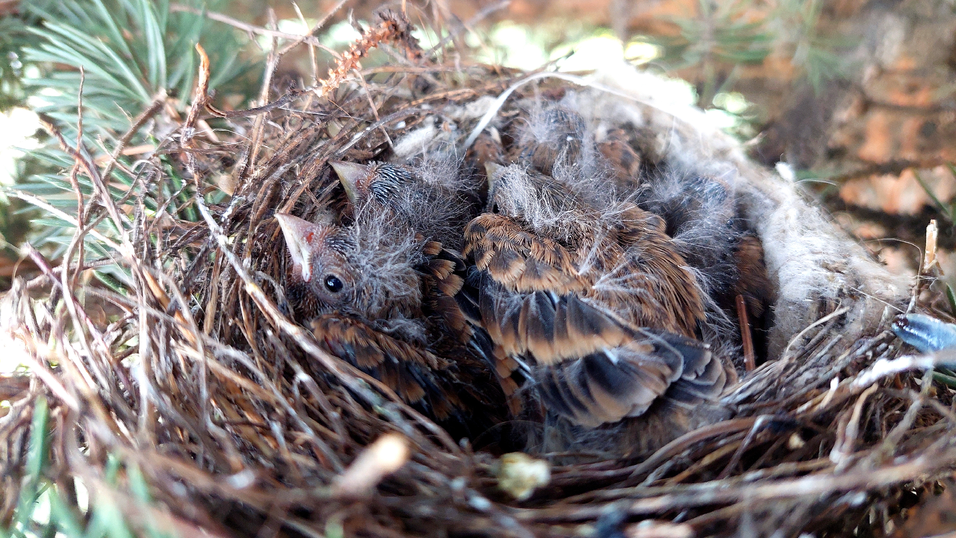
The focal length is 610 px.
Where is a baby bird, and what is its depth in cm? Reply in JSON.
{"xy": [591, 305], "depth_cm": 10.7}
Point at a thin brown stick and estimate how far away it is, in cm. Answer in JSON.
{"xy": [746, 334], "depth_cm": 11.8}
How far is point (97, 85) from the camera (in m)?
0.128
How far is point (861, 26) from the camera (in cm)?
17.1
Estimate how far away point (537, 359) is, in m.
0.104
